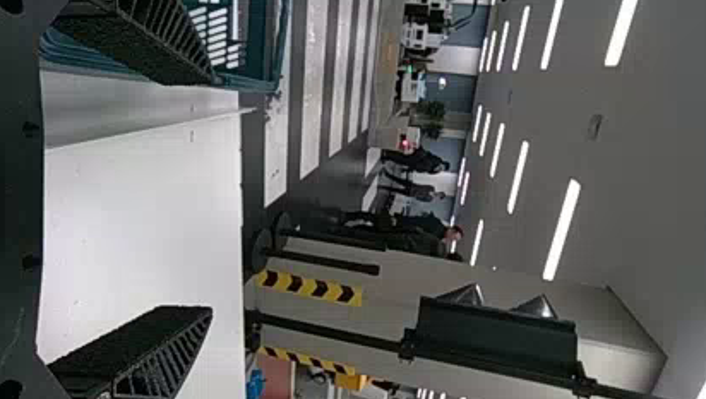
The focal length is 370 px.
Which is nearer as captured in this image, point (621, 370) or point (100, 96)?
point (100, 96)

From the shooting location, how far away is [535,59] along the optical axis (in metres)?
6.359

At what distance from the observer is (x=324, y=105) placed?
3756 millimetres

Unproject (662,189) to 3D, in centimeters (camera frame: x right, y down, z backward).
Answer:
(213.6, -7.1, -253.0)

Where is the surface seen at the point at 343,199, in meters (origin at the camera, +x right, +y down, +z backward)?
(-0.138, -0.001, -5.476)

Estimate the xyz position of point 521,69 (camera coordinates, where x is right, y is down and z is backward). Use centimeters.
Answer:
(335.3, -259.2, -729.8)

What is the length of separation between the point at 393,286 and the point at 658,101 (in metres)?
2.401

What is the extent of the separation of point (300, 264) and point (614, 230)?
2584 millimetres

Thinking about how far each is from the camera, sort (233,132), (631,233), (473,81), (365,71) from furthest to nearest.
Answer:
(473,81), (365,71), (631,233), (233,132)

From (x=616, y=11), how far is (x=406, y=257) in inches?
127.11

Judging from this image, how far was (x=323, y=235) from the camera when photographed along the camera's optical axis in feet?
9.989

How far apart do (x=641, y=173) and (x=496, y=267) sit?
13.866ft

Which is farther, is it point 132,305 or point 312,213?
point 312,213

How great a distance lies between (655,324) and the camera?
7.861ft

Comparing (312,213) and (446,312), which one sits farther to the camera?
(312,213)

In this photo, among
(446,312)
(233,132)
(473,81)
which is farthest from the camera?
(473,81)

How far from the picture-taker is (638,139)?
2898 mm

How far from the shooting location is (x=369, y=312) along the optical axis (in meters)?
2.669

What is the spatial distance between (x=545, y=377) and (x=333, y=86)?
3261 mm

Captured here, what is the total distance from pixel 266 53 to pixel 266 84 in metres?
0.045

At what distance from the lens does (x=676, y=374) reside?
217.3 centimetres

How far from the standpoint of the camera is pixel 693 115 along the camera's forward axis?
2338 millimetres

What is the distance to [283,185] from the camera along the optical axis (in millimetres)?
3027
